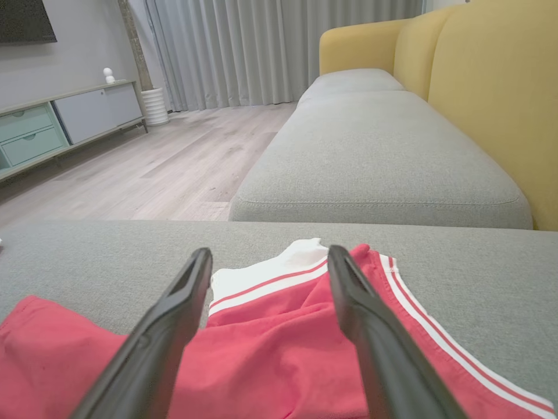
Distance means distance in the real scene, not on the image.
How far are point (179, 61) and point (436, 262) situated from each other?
402.5cm

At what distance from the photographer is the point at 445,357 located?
0.198 m

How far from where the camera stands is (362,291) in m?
0.081

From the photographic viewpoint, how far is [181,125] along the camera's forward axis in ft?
9.983

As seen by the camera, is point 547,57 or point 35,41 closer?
point 547,57

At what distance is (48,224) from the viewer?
0.499m

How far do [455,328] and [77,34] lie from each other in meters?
3.362

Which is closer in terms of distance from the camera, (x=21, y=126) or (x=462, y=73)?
(x=462, y=73)

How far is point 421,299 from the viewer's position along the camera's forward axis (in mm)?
252

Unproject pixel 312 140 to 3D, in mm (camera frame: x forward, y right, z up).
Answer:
(771, 87, 180)

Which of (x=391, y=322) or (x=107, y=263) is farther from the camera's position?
(x=107, y=263)

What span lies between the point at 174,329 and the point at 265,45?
3.723 meters

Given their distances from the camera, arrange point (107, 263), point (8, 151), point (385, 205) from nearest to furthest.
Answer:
point (107, 263) < point (385, 205) < point (8, 151)

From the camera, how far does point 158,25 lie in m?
3.417

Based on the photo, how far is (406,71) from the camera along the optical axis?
179.5 cm

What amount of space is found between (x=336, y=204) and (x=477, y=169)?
10.98 inches

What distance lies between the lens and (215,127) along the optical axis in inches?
108.40

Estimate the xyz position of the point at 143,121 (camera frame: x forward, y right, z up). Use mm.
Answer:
(2885, -1369, 887)

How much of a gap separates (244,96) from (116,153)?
6.003 ft

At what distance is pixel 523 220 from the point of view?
488 mm

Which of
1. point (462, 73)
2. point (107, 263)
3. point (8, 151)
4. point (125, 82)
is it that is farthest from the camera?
point (125, 82)

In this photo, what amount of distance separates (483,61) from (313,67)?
2.809m

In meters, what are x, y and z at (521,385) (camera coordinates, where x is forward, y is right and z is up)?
(0.181, 0.163, -0.117)
